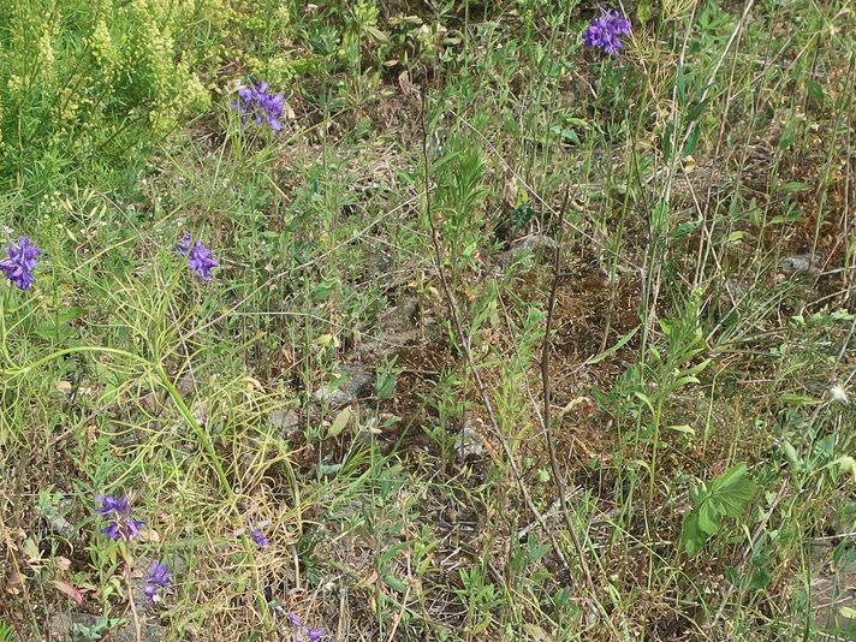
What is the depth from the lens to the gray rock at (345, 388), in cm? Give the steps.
Opposite edges: (321, 406), (366, 368)
Actual span across the line of sight: about 13.1 cm
Apparent span = sqrt((366 - 321)^2 + (406 - 368)^2) = 59 px
Focal length: about 1260 px
Depth = focal length * actual span / apparent span = 1260 * 13.1 / 59 = 279.8 cm
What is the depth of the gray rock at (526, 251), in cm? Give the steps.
Opposite edges: (497, 259), (553, 239)
Actual span across the line of sight: about 14.9 cm
Apparent span = sqrt((553 - 497)^2 + (259 - 239)^2) = 59 px
Depth = focal length * actual span / apparent span = 1260 * 14.9 / 59 = 318.2 cm
